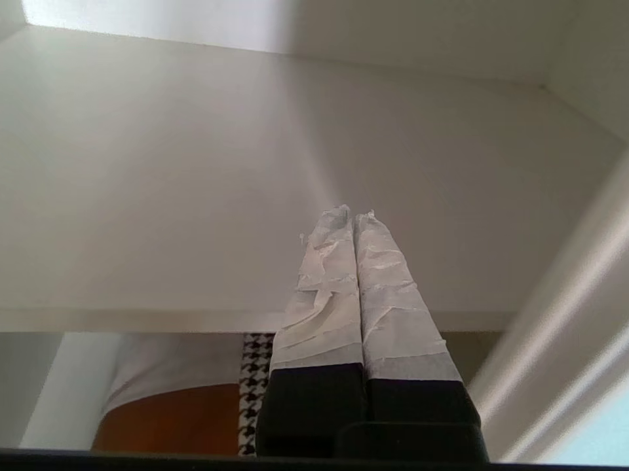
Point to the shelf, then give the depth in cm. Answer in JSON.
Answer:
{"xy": [150, 195], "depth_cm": 32.9}

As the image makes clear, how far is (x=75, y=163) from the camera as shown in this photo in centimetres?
35.2

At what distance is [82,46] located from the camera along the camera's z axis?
57.8 centimetres

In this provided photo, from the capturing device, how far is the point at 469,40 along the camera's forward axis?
0.69 m

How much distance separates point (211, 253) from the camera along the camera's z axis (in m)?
0.29

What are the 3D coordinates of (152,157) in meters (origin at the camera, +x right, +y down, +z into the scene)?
(-0.143, -0.069, 0.375)

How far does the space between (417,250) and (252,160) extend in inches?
6.93

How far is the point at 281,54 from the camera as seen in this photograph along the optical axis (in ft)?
2.17

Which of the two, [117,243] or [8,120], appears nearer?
[117,243]

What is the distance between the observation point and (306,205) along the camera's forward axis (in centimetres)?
34.8

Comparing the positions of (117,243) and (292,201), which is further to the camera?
(292,201)

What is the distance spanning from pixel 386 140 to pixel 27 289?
0.36m

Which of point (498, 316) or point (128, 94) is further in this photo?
point (128, 94)

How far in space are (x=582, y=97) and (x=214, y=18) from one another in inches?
21.92

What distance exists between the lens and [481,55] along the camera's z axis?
70.3 cm

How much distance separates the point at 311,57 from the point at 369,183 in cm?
37.4

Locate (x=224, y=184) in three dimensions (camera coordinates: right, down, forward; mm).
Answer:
(-76, -43, 357)

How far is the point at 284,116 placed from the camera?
486 mm
